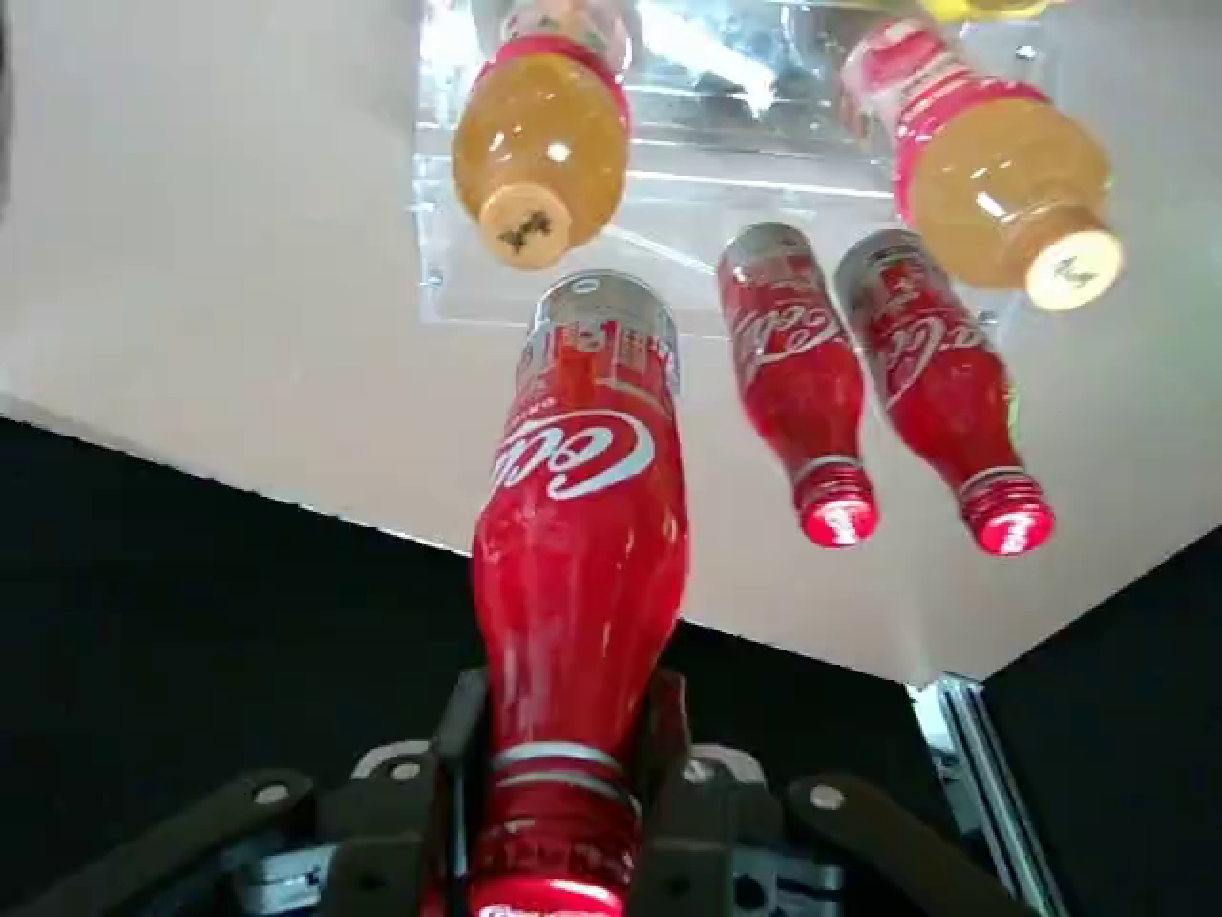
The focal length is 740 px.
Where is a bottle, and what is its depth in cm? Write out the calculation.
Location: (795, 362)
Endpoints: (743, 405), (857, 367)
Span in the image = √((857 - 743)² + (405 - 367)²) = 120 px
Physical span ≈ 4.8 cm
Depth = focal length · physical span / span in the image = 740 · 4.8 / 120 = 29.6 cm
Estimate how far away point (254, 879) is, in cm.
9.7
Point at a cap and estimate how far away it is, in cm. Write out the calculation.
Location: (524, 214)
Endpoints: (480, 225), (569, 225)
Span in the image = 569 - 480 = 89 px
Physical span ≈ 2.8 cm
Depth = focal length · physical span / span in the image = 740 · 2.8 / 89 = 23.3 cm
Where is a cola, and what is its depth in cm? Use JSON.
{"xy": [940, 373], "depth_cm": 29.9}
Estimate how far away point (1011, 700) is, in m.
0.93
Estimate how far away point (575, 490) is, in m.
0.15
